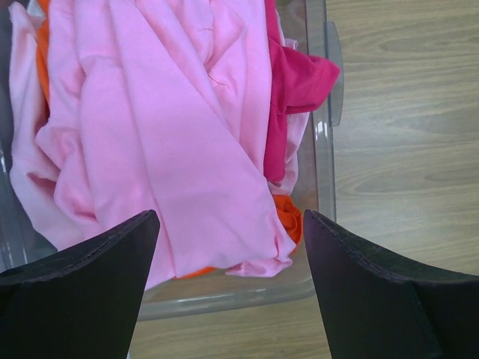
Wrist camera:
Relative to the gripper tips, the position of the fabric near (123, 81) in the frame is higher.
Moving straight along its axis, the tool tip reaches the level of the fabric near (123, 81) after 12cm.
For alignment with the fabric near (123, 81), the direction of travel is left.
